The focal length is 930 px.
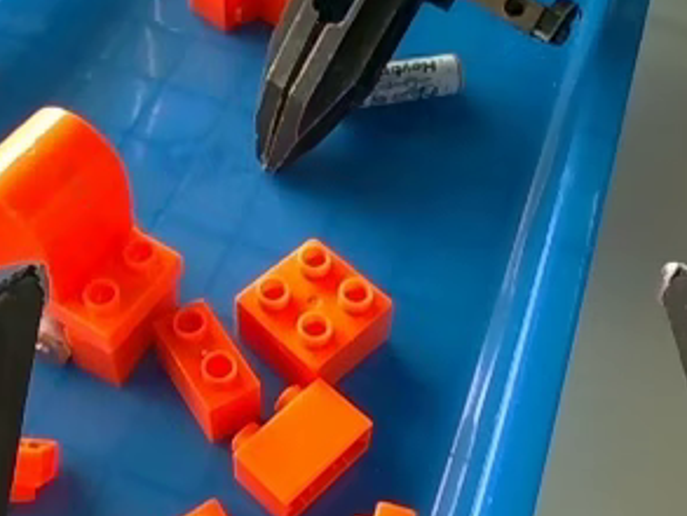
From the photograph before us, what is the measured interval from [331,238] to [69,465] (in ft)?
0.309

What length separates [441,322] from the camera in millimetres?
247

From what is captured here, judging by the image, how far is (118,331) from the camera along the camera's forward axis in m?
0.211

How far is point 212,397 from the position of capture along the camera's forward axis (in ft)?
0.692

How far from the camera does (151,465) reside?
21.6 centimetres

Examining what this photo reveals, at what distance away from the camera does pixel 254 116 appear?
286 mm

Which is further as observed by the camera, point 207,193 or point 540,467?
point 207,193

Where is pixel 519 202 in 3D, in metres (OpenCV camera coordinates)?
(0.051, -0.016, 0.273)

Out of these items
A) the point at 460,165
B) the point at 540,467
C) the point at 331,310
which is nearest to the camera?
the point at 540,467

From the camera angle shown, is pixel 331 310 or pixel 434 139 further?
pixel 434 139

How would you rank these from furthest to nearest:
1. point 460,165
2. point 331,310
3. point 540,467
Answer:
1. point 460,165
2. point 331,310
3. point 540,467

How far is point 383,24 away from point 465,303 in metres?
0.078

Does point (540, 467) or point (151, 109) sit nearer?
point (540, 467)

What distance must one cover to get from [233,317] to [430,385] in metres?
0.054

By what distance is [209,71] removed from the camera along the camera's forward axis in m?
0.296

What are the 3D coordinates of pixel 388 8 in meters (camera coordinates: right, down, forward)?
(0.012, -0.066, 0.244)

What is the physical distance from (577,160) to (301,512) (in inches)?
4.03

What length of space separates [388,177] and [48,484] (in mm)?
129

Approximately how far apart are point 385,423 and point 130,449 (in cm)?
6.2

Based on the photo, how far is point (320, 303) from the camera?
0.228 meters

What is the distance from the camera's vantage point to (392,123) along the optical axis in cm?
28.8

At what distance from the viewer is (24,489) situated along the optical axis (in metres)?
0.202

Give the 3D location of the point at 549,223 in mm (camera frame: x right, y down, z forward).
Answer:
(44, -7, 202)
